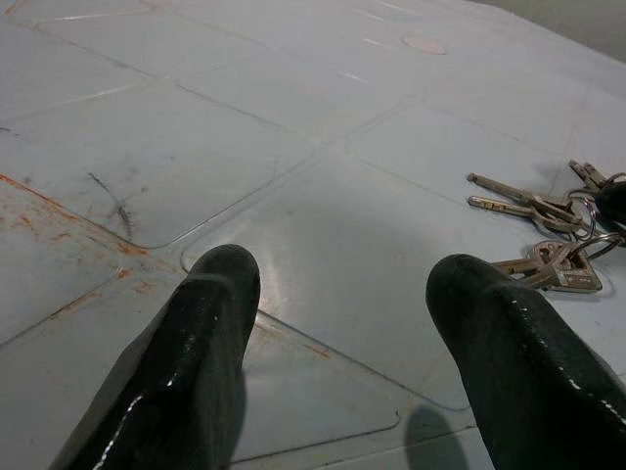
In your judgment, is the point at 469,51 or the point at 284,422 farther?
the point at 469,51

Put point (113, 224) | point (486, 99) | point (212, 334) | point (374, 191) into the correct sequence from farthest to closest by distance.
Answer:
point (486, 99), point (374, 191), point (113, 224), point (212, 334)

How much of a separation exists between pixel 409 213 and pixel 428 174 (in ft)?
0.130

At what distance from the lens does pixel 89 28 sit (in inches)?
10.16

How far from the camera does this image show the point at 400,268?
0.493 ft

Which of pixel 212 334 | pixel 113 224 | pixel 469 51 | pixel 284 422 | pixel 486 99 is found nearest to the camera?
pixel 212 334

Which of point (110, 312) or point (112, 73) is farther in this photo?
point (112, 73)

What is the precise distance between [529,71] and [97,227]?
0.435 meters

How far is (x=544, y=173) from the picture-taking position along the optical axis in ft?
0.769

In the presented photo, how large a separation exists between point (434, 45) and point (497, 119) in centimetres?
16.9

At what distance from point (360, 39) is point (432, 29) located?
0.498 feet

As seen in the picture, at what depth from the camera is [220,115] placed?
20.9cm

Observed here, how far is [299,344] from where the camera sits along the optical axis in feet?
0.389

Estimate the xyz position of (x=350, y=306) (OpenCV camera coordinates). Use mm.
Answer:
(12, 24, 132)

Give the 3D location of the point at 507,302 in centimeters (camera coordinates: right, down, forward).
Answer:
(3.5, 1.2, 7.1)

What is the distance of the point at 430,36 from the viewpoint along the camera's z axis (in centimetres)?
43.7

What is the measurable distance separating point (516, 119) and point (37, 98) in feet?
0.986

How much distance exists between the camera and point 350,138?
8.60 inches

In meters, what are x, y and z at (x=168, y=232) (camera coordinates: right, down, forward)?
(-0.052, 0.000, 0.141)

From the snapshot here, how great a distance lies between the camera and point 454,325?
9.2 cm

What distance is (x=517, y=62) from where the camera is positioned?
0.432 metres

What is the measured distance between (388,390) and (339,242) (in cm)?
6.0

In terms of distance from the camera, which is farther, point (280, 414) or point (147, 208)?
point (147, 208)
